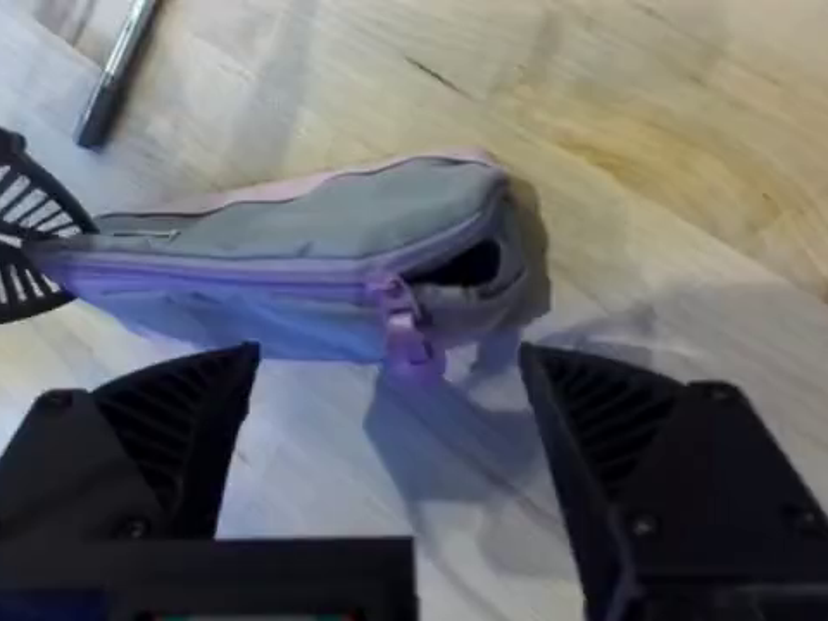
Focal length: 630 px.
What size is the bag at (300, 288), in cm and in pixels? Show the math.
Physical size ~ 16.1 cm
Endpoints: (130, 321), (520, 246)
Size in the image = sqrt((520 - 130)**2 + (321 - 246)**2) = 397 px
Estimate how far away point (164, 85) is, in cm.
35.0
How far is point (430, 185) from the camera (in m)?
0.235
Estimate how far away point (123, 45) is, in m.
0.352
